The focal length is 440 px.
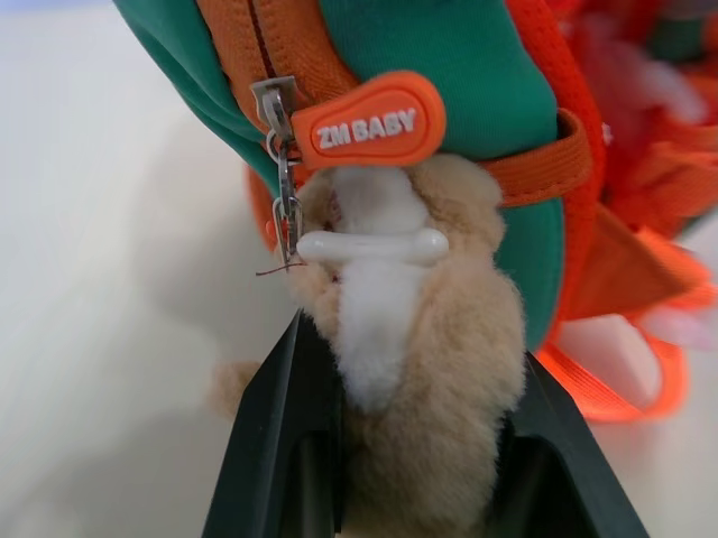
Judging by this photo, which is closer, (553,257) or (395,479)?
(395,479)

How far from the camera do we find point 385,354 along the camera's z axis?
0.207ft

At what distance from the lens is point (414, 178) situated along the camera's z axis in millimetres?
77

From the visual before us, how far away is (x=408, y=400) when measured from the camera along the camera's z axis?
0.198ft

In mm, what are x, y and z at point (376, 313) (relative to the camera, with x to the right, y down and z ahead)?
(3, 6, 65)

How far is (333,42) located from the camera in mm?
72

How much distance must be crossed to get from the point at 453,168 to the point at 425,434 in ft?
0.15

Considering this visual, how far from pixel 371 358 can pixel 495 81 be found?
0.05m

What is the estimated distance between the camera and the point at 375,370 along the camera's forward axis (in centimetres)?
6.3

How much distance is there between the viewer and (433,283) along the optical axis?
6.6cm

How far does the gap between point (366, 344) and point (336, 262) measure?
0.052 feet

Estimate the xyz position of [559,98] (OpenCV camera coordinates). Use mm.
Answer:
(39, -33, 85)

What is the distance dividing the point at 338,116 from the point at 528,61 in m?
0.04

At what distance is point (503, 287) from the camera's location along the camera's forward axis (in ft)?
0.22

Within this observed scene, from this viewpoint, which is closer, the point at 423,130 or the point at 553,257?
the point at 423,130

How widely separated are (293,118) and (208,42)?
30mm

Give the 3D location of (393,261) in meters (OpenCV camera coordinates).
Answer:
(0.005, -0.001, 0.070)

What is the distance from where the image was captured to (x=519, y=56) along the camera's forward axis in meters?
0.07

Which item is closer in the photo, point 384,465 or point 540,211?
point 384,465

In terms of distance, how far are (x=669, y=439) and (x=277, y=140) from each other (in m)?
0.17

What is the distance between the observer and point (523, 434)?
5.7 centimetres
